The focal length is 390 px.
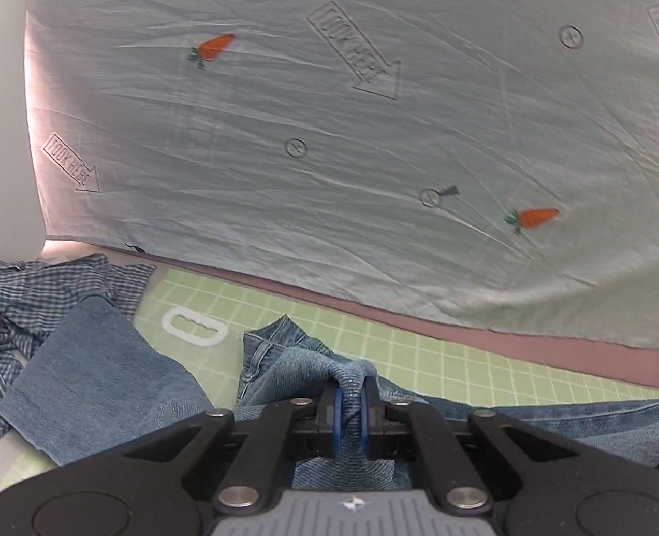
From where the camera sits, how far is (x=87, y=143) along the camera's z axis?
53.5cm

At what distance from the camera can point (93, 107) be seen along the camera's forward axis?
1.618ft

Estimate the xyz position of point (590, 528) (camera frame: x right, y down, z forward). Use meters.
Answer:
(0.041, 0.041, 0.041)

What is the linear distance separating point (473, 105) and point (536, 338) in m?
0.37

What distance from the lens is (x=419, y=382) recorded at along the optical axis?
481 millimetres

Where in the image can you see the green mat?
[483,356]

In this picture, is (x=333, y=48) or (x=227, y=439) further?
(x=333, y=48)

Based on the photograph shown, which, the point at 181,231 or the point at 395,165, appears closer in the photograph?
the point at 395,165

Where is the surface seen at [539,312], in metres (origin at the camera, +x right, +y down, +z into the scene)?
(0.319, 0.065, 0.526)

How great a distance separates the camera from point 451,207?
0.49 m

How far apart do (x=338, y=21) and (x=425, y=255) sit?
33.5 cm

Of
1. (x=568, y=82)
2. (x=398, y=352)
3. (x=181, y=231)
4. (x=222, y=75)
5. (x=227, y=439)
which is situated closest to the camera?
(x=227, y=439)

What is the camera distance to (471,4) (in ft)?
1.11

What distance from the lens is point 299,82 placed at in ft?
1.45

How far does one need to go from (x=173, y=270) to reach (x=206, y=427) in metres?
0.57

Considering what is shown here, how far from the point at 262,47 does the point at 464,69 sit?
241 millimetres

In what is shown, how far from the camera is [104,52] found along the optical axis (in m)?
0.43

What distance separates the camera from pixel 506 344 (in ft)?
1.80
